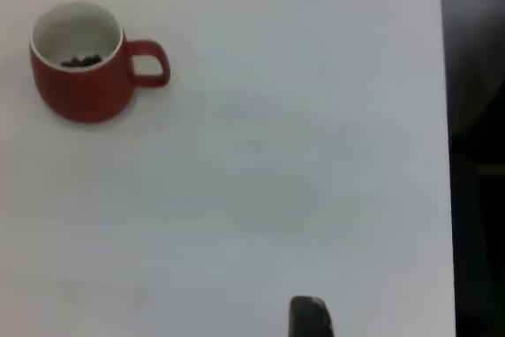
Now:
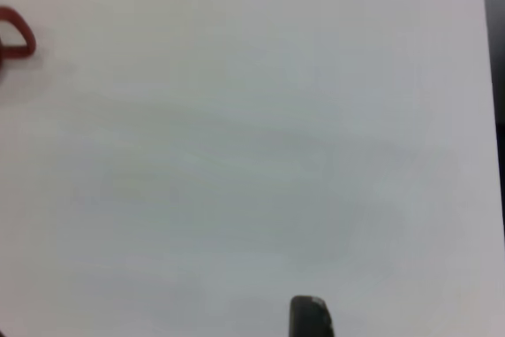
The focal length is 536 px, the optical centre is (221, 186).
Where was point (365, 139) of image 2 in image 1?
[322, 137]
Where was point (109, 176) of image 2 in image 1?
[67, 172]
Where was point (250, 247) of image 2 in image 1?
[208, 244]
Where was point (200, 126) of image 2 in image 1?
[161, 123]
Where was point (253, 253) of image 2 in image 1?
[211, 251]
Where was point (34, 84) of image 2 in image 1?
out of view
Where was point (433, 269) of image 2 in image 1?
[383, 266]
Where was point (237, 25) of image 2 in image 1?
[200, 18]
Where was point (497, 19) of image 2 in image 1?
[457, 14]
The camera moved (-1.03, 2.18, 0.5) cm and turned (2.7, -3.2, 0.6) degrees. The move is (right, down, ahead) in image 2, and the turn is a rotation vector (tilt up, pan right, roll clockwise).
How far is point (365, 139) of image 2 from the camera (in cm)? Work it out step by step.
Same point in image 1: (322, 137)
Lens distortion: small
With the camera's turn undone = (322, 137) rotated by (-2.7, 3.2, -0.6) degrees = (353, 161)
Parallax in y = 161 - 139 = 22 px
Pixels from centre = 161 - 186 = -25 px
Depth = (focal length * move down - pixels from centre * move ahead) / parallax = (536 * 2.18 - (-25) * 0.5) / 22 = (1168.48 - (-12.5)) / 22 = 1180.98 / 22 = 53.7 cm
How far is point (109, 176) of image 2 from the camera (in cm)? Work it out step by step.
Same point in image 1: (67, 172)
Lens distortion: small
With the camera's turn undone = (67, 172) rotated by (-2.7, 3.2, -0.6) degrees = (99, 199)
Parallax in y = 199 - 176 = 23 px
Pixels from centre = 199 - 186 = 13 px
Depth = (focal length * move down - pixels from centre * move ahead) / parallax = (536 * 2.18 - 13 * 0.5) / 23 = (1168.48 - 6.5) / 23 = 1161.98 / 23 = 50.5 cm
